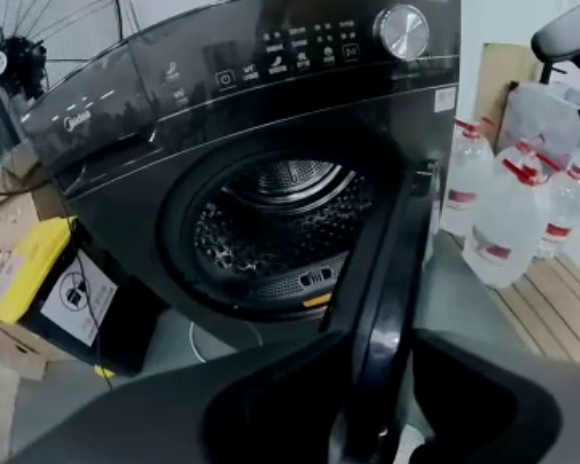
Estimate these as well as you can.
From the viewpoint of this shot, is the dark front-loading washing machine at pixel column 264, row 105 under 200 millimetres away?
No
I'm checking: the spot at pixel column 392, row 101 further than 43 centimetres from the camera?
No
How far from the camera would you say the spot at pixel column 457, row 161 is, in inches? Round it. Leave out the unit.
30
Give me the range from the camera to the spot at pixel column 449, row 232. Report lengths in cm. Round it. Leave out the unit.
94
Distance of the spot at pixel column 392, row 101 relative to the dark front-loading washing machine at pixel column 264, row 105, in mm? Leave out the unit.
159
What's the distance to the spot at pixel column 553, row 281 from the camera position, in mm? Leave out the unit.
654
